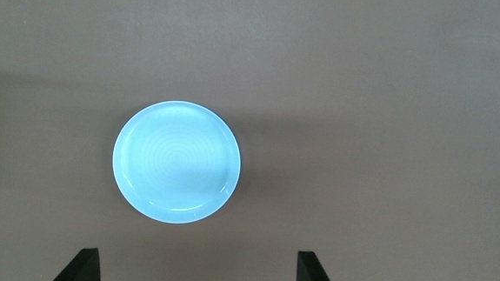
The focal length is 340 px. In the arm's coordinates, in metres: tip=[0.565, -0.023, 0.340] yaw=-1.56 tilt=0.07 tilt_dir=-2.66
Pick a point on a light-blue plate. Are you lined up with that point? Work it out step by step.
Light-blue plate: at (176, 152)
Where the gripper would land: (207, 137)
Error right in the image ≈ -0.046 m
Error up in the image ≈ -0.023 m
Image right, in the arm's axes = (cos(yaw), sin(yaw)) = (cos(-1.56), sin(-1.56)) = (0.011, -1.000)
Image up, in the arm's axes = (-sin(yaw), cos(yaw)) = (1.000, 0.011)
Move = error right × image right + error up × image up = -0.046 × (0.011, -1.000) + (-0.023) × (1.000, 0.011) = (-0.024, 0.046) m
New position = tip + move = (0.565, -0.023) + (-0.024, 0.046) = (0.541, 0.023) m
Length of the move = √((-0.024)² + 0.046²) = 0.052 m
Lined up (within 0.02 m)? 0.052 ≥ 0.02, so no
